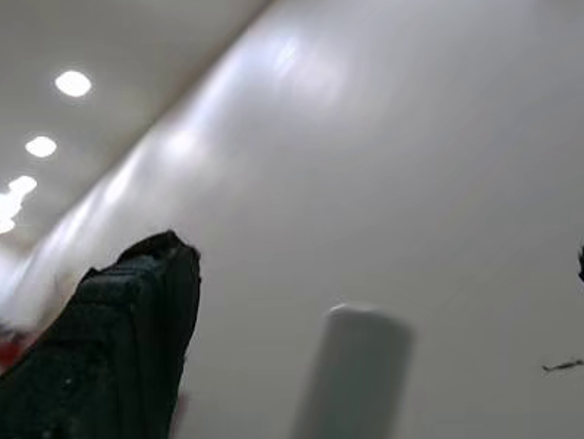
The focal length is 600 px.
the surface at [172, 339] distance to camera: 9.3 cm
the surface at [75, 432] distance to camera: 6.3 cm
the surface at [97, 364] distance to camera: 7.0 cm
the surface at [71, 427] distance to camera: 6.3 cm
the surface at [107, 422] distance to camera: 7.0 cm
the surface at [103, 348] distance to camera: 7.3 cm
